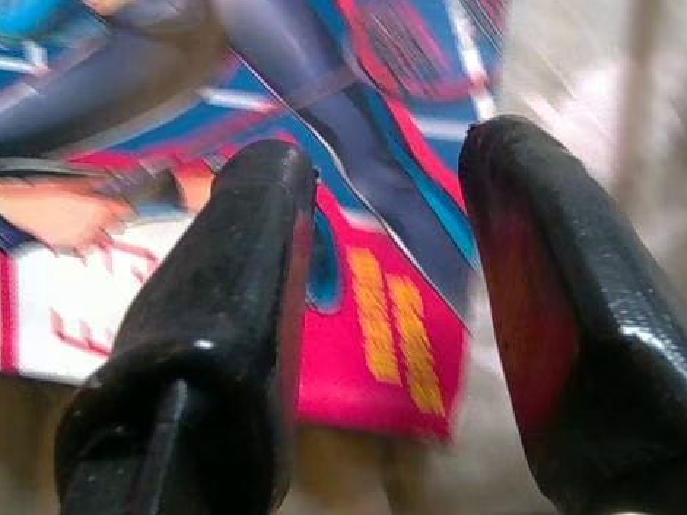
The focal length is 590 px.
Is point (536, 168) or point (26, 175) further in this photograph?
point (26, 175)

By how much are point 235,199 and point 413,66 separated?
0.297 feet

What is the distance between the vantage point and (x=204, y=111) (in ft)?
0.48

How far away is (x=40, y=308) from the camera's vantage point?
134mm

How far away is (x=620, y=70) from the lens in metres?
0.16

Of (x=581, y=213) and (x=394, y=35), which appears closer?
(x=581, y=213)

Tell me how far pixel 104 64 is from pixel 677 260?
15.6cm

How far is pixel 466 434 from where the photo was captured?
141 millimetres

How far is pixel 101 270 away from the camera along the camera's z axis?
5.35 inches

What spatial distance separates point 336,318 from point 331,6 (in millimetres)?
82

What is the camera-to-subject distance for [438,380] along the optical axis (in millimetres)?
137

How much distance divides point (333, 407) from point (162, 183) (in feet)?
0.22

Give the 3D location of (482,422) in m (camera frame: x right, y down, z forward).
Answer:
(0.034, 0.040, 0.141)

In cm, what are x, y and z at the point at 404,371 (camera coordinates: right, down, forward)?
(1.4, 2.7, 13.7)

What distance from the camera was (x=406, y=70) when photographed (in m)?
0.15

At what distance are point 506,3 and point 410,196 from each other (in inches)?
2.56

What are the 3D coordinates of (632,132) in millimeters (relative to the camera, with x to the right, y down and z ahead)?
(79, -35, 153)

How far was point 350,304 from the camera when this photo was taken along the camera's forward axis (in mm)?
140

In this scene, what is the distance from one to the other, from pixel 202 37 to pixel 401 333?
9.1 cm

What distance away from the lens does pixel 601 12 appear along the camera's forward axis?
16.1cm

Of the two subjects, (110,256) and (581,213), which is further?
(110,256)
